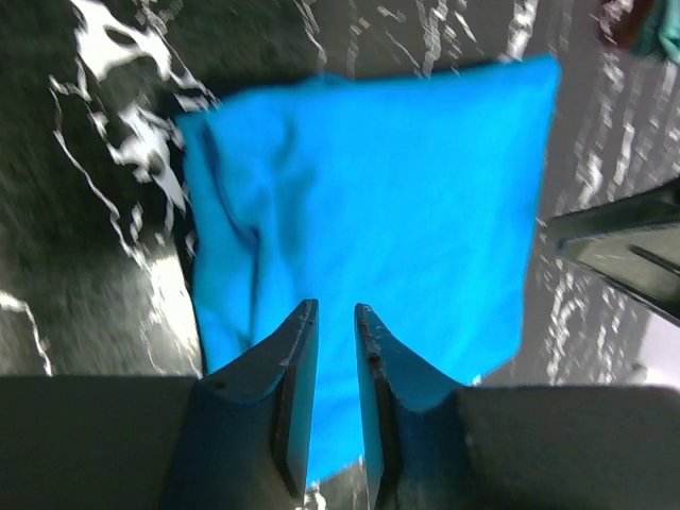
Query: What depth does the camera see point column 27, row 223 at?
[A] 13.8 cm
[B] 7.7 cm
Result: [A]
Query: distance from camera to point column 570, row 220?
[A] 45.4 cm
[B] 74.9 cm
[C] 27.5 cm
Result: [C]
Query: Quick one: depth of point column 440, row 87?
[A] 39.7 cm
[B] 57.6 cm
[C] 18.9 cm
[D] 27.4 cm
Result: [C]
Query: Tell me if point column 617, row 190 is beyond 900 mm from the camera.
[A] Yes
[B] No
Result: [B]
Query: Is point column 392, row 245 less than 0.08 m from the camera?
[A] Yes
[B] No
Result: [B]
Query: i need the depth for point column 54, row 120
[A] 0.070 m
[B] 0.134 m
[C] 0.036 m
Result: [B]
